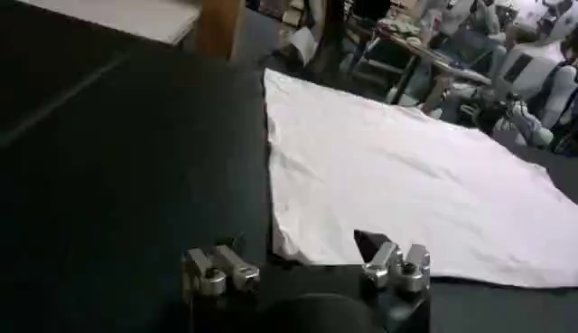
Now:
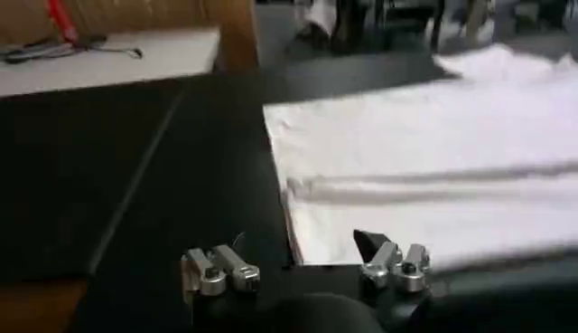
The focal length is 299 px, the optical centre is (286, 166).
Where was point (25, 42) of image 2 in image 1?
out of view
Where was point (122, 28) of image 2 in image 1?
out of view
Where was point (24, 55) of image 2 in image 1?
out of view
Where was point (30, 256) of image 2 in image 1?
out of view
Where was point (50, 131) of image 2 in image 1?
out of view
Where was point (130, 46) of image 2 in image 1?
out of view
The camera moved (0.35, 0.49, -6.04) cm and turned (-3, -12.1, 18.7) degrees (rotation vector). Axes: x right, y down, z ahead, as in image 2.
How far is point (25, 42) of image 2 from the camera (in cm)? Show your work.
Match in image 1: out of view, so can't triangulate
Depth ≈ 128.7 cm
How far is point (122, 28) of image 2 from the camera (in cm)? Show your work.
Match in image 1: out of view, so can't triangulate
Depth ≈ 127.3 cm
